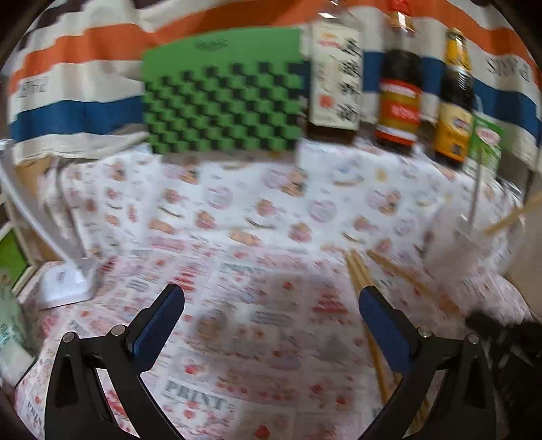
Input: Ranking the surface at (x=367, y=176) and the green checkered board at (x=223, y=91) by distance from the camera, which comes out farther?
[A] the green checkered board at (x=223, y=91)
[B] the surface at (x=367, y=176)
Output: B
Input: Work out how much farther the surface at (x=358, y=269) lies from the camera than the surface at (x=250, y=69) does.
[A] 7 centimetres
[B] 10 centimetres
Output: B
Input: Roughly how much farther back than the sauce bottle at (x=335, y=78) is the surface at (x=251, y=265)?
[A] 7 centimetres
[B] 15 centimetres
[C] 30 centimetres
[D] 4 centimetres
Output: A
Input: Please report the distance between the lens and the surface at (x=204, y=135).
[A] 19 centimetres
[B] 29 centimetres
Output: A
